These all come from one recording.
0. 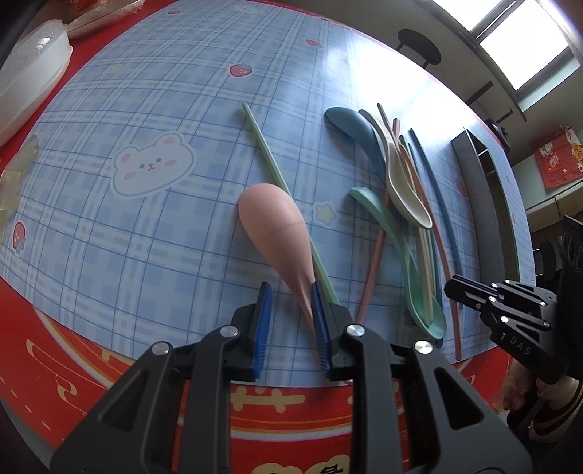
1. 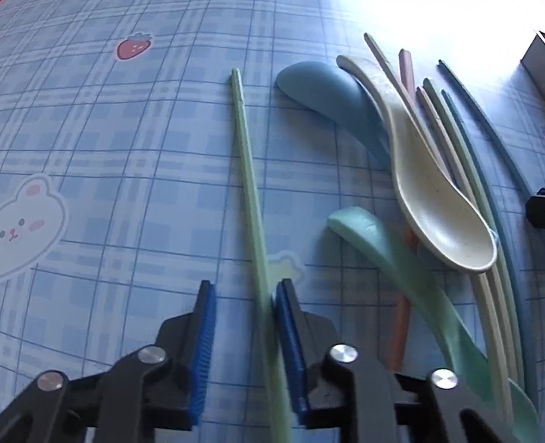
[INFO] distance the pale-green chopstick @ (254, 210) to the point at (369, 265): 5.6 centimeters
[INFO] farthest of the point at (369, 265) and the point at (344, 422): the point at (369, 265)
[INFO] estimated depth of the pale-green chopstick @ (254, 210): 14.8 centimeters
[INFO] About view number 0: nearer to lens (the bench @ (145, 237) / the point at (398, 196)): the bench @ (145, 237)
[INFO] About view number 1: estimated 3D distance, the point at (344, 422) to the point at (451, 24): 32.2 centimeters
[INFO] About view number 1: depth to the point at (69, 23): 20.7 centimeters
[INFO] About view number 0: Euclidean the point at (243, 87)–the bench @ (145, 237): 16.3 centimeters
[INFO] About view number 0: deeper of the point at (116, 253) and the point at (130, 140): the point at (130, 140)
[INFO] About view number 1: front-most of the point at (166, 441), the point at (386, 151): the point at (166, 441)
